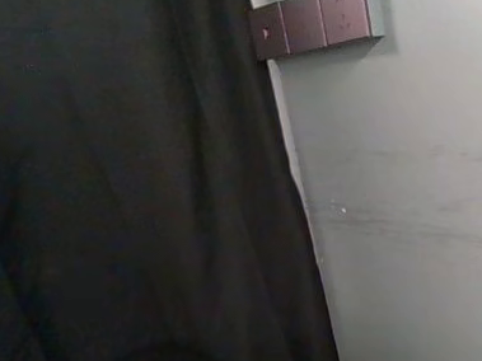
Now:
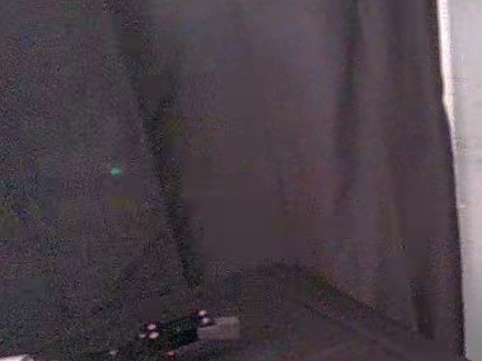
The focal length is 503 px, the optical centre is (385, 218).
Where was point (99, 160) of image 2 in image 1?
out of view
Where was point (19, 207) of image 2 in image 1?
out of view
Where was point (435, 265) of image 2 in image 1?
[305, 316]
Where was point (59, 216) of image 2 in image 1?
out of view
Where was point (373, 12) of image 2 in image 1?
[214, 100]
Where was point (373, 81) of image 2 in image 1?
[223, 162]
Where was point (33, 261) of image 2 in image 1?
out of view
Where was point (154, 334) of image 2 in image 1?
out of view
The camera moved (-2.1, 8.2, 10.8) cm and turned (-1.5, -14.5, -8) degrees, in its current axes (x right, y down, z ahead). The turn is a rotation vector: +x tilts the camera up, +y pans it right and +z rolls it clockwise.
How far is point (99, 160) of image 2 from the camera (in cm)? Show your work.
In image 1: out of view, so can't triangulate
Depth ≈ 74.0 cm
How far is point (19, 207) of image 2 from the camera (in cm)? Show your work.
In image 1: out of view, so can't triangulate
Depth ≈ 70.8 cm
